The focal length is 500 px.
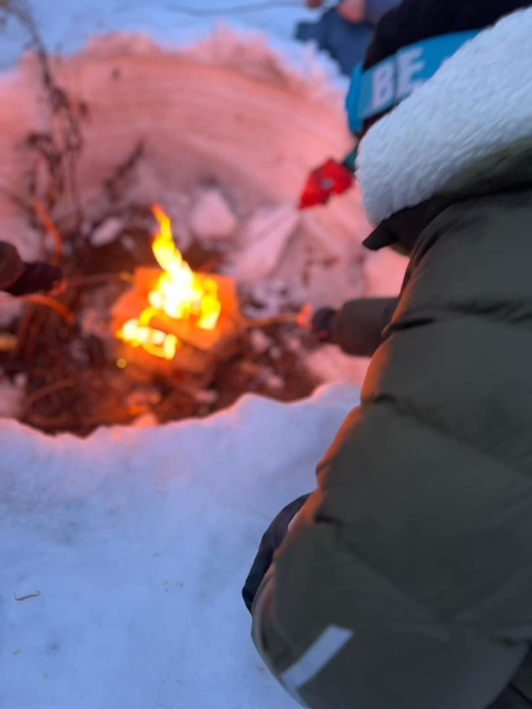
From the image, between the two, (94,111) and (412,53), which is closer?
(412,53)

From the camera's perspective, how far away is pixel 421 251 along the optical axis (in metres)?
0.54

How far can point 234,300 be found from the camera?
4.81ft

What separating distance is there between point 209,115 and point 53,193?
1.87ft

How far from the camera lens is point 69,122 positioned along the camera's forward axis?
145 cm

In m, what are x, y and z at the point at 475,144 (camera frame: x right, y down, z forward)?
(0.21, -0.21, 0.50)

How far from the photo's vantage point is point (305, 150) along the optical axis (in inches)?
64.3

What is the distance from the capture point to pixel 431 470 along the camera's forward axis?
405mm

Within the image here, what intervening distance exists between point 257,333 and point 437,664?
1.31 metres

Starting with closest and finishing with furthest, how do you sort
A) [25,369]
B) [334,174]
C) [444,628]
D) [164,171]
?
[444,628] < [334,174] < [25,369] < [164,171]

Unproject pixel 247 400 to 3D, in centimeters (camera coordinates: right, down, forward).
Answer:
(-4, 10, 108)

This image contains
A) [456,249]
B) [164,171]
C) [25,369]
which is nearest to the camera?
[456,249]

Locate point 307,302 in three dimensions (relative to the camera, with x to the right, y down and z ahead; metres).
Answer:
(0.15, -0.18, 1.73)

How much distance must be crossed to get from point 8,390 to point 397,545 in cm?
139

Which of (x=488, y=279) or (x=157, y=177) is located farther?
(x=157, y=177)

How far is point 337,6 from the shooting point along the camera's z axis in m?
1.55

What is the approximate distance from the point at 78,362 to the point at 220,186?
82 centimetres

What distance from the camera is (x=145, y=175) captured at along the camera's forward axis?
178cm

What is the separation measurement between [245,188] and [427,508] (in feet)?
5.29

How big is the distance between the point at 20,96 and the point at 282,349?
1056 mm

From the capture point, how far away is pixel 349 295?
1.70 m

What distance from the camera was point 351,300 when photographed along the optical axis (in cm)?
120

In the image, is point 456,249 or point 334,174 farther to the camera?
point 334,174
